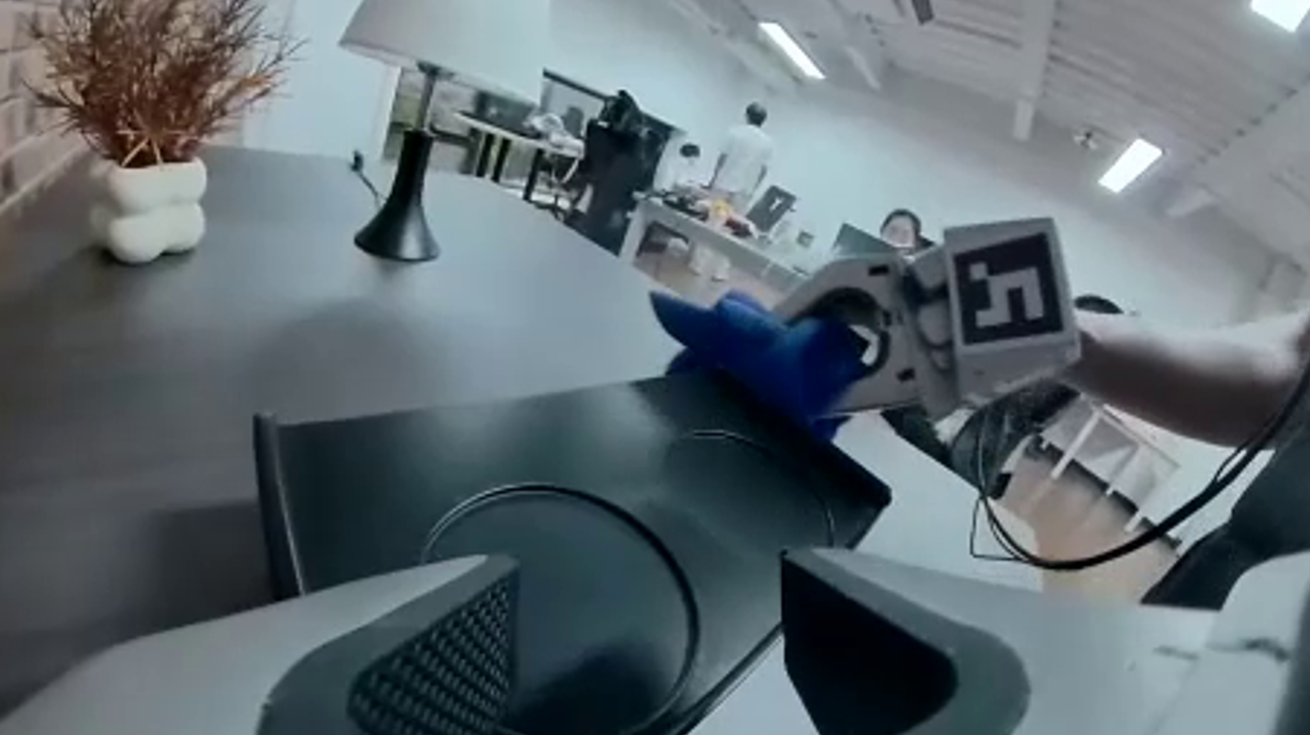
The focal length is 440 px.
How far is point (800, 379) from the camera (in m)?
0.256
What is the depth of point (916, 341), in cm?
23.3
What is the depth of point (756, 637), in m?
0.108
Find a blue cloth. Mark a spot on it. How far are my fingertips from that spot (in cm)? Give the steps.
Where the fingertips would meet: pixel (665, 530), depth ≈ 11.0 cm
Blue cloth: pixel (808, 361), depth ≈ 26.0 cm
Ahead = object depth − fingertip depth = 26.0 − 11.0 = 15.0 cm
Right of the fingertips ≈ 9.9 cm
Down from the fingertips ≈ -3.3 cm
Distance = √(ahead² + right² + down²) = √(15.0² + 9.9² + (-3.3)²) = 18.3 cm
